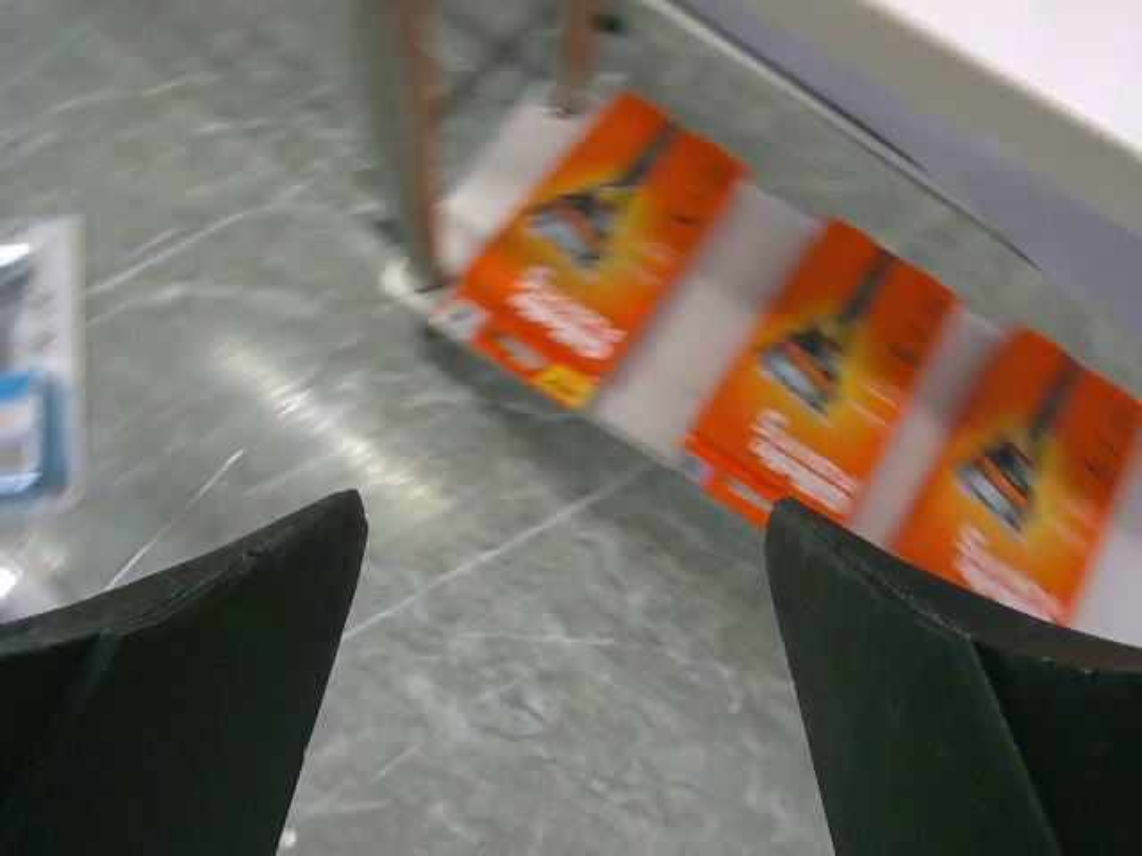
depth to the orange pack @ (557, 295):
40.0 cm.
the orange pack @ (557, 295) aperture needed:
10.0 cm.
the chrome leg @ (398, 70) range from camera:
25.7 cm.
